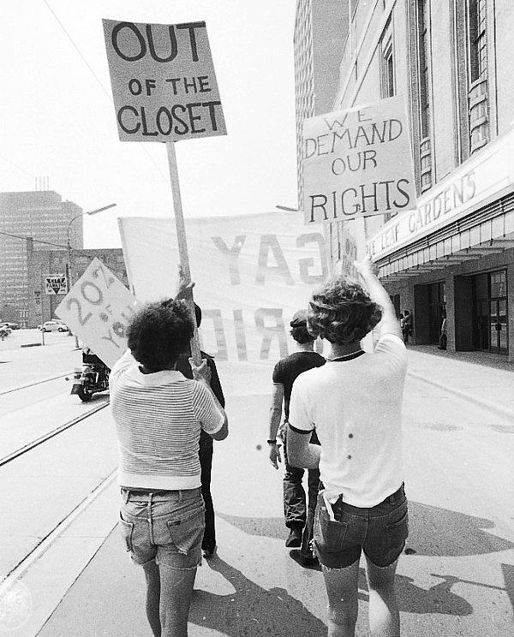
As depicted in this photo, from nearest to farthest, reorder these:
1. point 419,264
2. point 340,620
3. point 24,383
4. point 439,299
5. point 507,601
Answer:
point 340,620 → point 507,601 → point 24,383 → point 419,264 → point 439,299

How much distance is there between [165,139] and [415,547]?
3.15 metres

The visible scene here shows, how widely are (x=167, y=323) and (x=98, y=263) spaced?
9.45 feet

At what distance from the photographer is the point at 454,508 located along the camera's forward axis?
15.8 feet

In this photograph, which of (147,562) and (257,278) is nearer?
(147,562)

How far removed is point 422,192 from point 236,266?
20.5m

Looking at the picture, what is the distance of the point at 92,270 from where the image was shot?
4934 mm

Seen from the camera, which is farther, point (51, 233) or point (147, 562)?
point (51, 233)

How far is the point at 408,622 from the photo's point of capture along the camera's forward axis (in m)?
3.00

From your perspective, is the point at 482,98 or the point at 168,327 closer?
the point at 168,327

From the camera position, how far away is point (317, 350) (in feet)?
15.7

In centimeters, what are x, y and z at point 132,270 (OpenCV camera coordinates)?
(-94, -37, 444)

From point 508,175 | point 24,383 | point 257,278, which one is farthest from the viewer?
point 24,383

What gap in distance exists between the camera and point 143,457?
2.38m

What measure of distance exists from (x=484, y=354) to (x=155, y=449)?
20344 mm

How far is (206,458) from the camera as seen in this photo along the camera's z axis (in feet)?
12.0

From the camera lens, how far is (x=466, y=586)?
11.2ft

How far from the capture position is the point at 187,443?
2.41m

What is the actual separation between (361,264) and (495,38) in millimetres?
15273

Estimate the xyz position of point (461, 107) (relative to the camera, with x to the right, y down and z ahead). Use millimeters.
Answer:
(6427, -6643, 18516)

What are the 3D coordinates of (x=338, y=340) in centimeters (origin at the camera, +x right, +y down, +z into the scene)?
(32, 9, 231)

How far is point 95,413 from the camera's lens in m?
10.3

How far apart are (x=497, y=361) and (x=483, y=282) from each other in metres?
4.13
